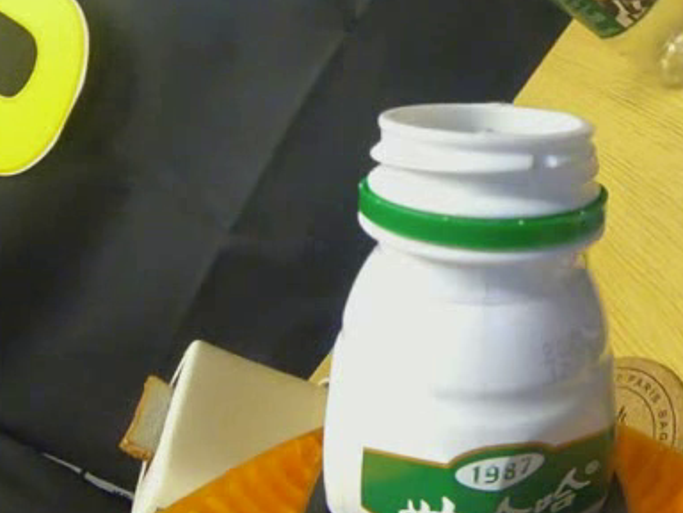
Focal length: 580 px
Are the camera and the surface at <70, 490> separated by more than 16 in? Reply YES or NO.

YES.

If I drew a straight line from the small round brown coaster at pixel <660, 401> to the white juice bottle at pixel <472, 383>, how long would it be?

It's about 17.9 cm.

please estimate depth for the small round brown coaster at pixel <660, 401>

Looks like 21.6 cm.

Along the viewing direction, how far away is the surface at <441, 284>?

8.8 cm.

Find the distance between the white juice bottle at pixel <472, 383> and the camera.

Close to 8.7 cm.

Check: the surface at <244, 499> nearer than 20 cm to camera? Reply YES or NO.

YES.

